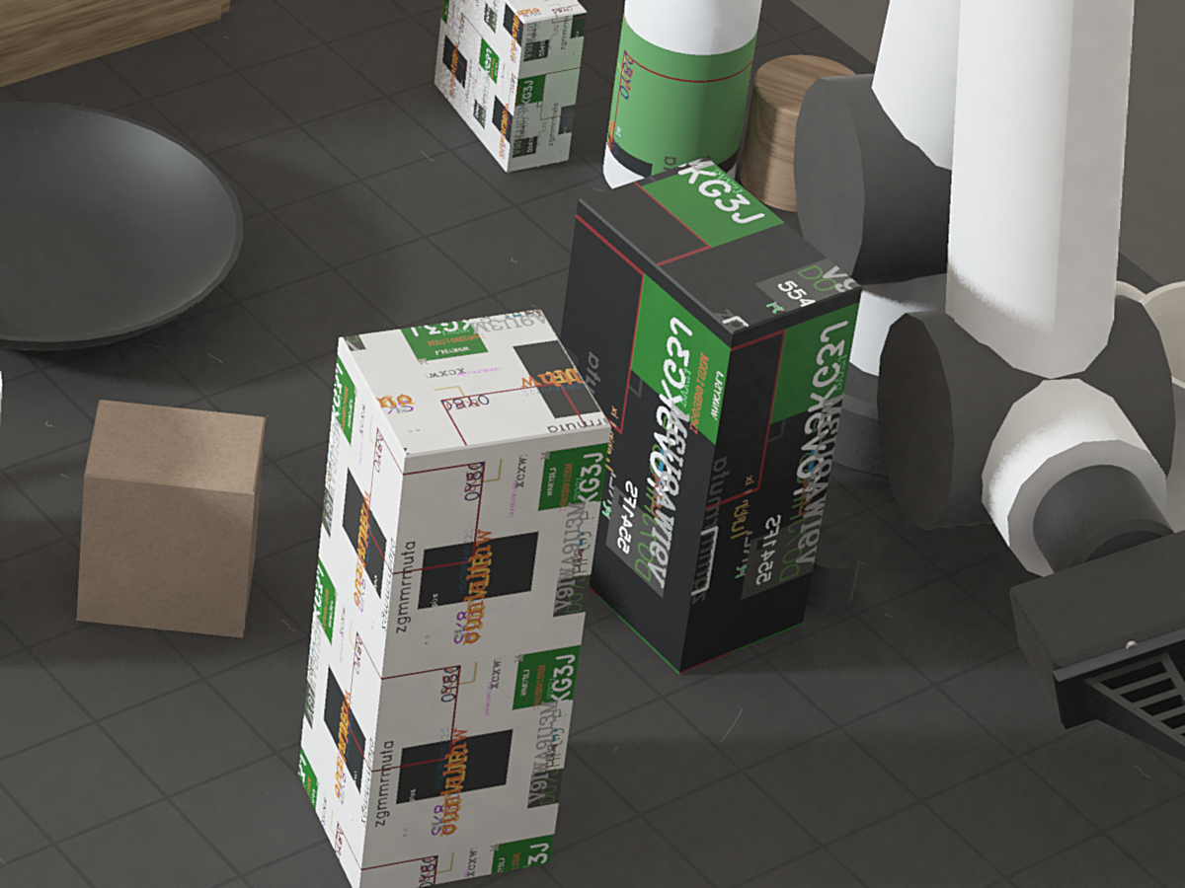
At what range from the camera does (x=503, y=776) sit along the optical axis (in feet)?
5.335

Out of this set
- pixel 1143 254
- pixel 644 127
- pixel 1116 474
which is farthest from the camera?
pixel 1143 254

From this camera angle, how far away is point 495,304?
1.931 metres

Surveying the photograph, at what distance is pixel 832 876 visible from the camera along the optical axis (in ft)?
5.494

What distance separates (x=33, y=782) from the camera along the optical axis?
1.668 m

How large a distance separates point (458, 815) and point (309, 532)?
0.204 m

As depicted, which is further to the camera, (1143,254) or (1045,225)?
(1143,254)

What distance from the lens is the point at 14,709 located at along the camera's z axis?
169.8 cm

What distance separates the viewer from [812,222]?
6.056 feet

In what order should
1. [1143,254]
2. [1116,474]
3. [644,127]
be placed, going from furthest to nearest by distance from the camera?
[1143,254], [644,127], [1116,474]

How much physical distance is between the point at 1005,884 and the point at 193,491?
13.06 inches

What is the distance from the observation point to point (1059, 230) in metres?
1.714

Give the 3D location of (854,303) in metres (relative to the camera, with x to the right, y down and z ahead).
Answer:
(0.096, -0.052, 1.689)

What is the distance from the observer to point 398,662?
1.573m

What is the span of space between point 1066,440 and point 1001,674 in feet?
0.381

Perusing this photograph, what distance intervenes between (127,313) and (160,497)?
0.204m

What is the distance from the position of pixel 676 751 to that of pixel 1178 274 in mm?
1883

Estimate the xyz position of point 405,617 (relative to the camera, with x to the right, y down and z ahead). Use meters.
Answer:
(-0.063, 0.059, 1.561)

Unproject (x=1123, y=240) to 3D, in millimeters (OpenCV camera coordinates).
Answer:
(411, -158, 3568)

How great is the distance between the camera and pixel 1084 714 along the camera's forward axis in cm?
164.0

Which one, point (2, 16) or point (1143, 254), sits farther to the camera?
point (1143, 254)

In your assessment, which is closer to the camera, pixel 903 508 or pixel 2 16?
pixel 903 508

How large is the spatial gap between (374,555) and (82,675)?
201mm
